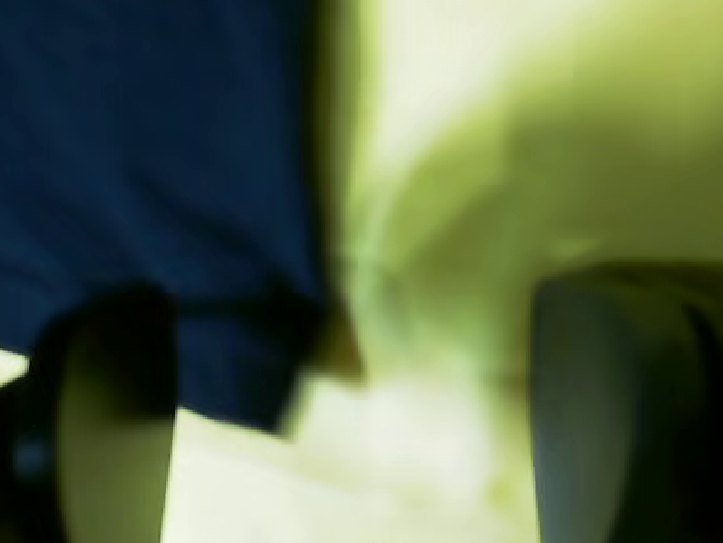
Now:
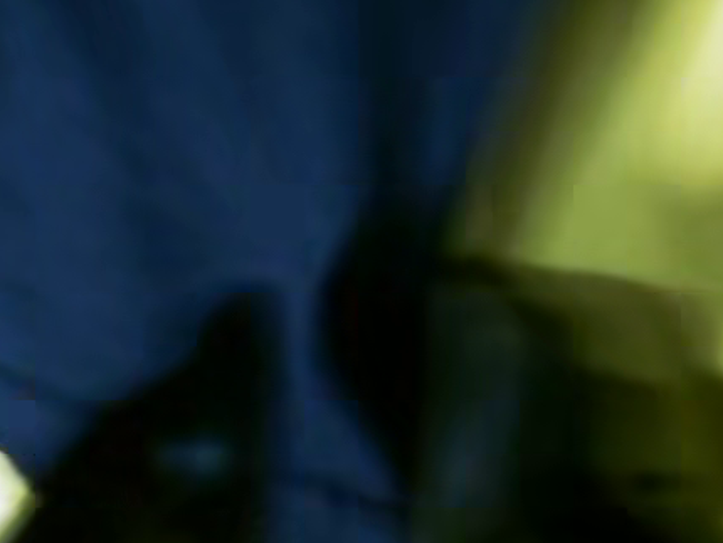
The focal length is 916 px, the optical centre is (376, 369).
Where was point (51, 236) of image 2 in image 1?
out of view
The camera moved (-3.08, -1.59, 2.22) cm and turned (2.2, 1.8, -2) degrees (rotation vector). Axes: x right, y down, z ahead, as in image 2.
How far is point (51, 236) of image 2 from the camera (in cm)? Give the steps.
Same point in image 1: out of view, so can't triangulate
Depth ≈ 13.7 cm
